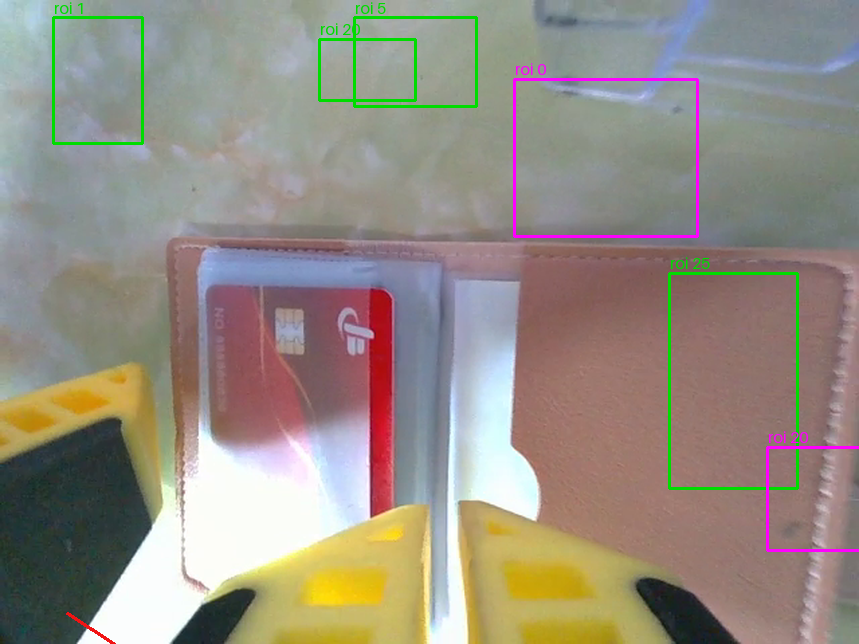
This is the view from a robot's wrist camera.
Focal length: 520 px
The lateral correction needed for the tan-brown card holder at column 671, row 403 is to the right.
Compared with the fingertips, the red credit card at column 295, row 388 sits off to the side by 35 millimeters to the left.
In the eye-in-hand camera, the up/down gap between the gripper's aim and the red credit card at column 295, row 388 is 5 millimeters up.
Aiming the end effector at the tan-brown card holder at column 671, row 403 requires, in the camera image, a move up.
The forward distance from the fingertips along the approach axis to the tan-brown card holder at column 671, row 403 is 16 millimeters.
